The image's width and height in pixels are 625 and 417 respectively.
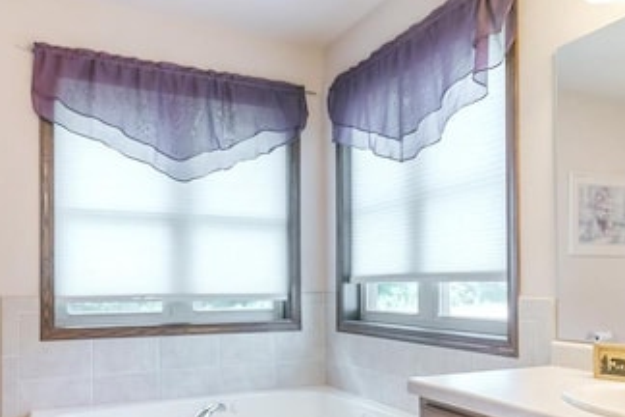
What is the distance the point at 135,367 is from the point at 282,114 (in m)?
1.51

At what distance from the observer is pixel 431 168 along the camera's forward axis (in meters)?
2.45

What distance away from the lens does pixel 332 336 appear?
302cm

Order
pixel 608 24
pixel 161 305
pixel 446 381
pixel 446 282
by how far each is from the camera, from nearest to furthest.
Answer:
pixel 446 381, pixel 608 24, pixel 446 282, pixel 161 305

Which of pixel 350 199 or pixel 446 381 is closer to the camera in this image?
pixel 446 381

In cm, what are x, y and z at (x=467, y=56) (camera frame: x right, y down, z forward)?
(57, -54, 213)

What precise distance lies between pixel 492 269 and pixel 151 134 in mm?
1720

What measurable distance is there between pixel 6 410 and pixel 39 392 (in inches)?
5.8

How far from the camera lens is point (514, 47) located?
201 centimetres

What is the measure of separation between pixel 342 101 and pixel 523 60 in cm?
115

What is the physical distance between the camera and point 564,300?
5.68 feet

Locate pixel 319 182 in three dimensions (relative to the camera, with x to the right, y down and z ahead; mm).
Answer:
(39, -131, 3192)

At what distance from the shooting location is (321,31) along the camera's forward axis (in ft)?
10.2

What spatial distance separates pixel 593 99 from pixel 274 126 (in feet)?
5.55

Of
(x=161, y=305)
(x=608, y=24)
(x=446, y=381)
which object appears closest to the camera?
(x=446, y=381)

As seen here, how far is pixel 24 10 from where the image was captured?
8.80 feet

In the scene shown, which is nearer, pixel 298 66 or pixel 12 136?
pixel 12 136

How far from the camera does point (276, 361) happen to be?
2.93 metres

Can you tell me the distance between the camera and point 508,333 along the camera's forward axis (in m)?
1.91

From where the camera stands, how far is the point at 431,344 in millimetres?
2266

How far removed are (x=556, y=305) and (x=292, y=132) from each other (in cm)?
176

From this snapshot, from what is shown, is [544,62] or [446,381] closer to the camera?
[446,381]

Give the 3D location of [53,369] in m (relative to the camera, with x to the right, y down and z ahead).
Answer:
(-1.19, 0.74, 2.49)
